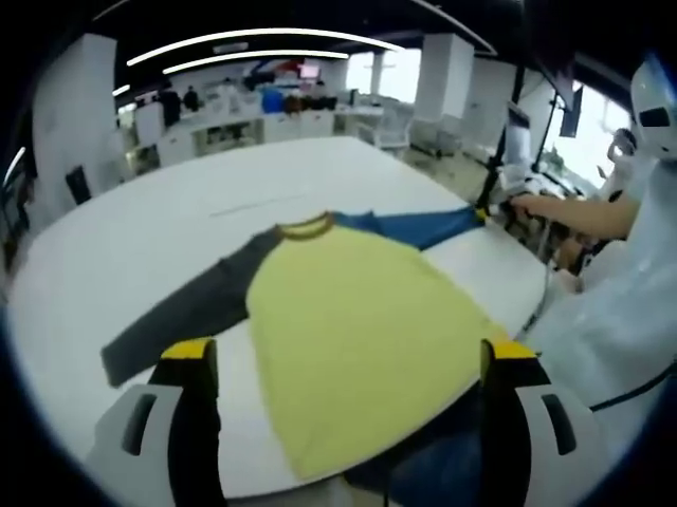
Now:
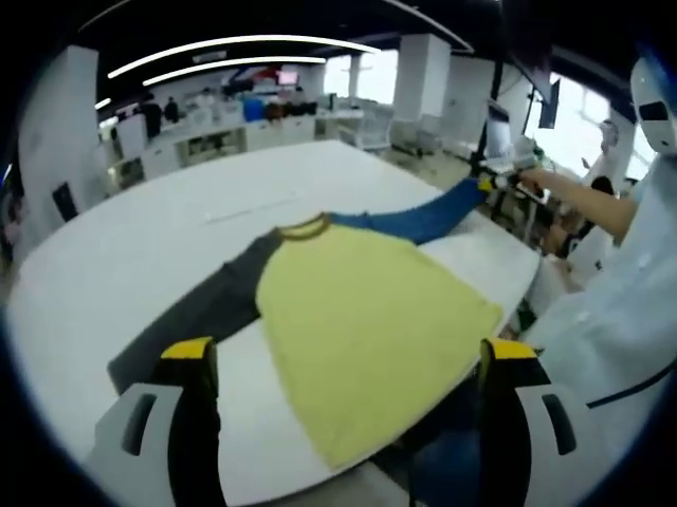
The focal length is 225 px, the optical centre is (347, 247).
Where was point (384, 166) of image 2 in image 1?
[399, 166]
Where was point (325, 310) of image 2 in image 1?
[315, 315]
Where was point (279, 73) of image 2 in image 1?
[301, 66]
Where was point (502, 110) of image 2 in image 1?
[523, 114]
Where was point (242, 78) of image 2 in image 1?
[264, 70]
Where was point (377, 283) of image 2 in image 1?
[373, 291]
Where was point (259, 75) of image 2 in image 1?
[281, 68]
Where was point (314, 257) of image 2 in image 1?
[312, 258]
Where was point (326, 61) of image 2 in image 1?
[349, 57]
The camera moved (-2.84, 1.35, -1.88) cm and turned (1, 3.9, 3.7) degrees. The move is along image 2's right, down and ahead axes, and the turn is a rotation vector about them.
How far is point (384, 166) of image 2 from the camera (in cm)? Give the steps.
Same point in image 1: (399, 166)
Lens distortion: small
Corrected for the turn = (399, 166) rotated by (-1, -3.9, -3.7) degrees = (378, 169)
Shift in x = 378 - 384 = -6 px, too small to triangulate
Depth by eye ~ 89.4 cm
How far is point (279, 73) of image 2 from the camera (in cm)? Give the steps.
Same point in image 1: (301, 66)
Lens distortion: too large to triangulate
Depth by eye ~ 371.5 cm
